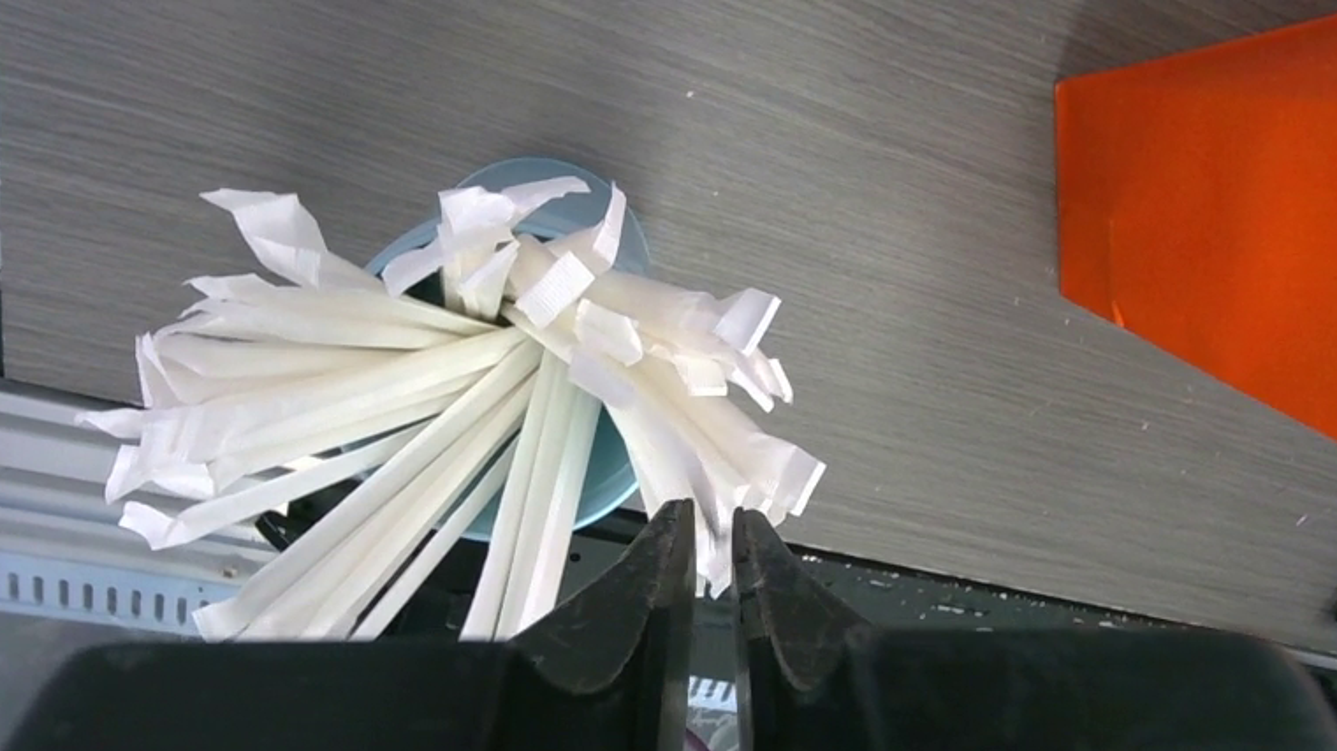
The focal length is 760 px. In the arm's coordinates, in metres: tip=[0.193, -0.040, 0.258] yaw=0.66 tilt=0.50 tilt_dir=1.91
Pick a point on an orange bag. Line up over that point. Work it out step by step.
Orange bag: pixel (1263, 153)
Spot straight below the gripper: (695, 469)
Offset right in the picture ≈ 0.206 m
Offset up in the picture ≈ 0.060 m
Picture right, in the arm's axes = (cos(yaw), sin(yaw)) = (cos(0.66), sin(0.66)) = (0.790, 0.613)
Picture up, in the arm's axes = (-sin(yaw), cos(yaw)) = (-0.613, 0.790)
Move = offset right · picture right + offset up · picture up = 0.206 · (0.790, 0.613) + 0.060 · (-0.613, 0.790) = (0.126, 0.174) m
Target = tip + move = (0.193, -0.040) + (0.126, 0.174) = (0.319, 0.134) m
Distance to move = √(0.126² + 0.174²) = 0.215 m
Lined up to begin with (within 0.02 m)? 0.215 ≥ 0.02, so no
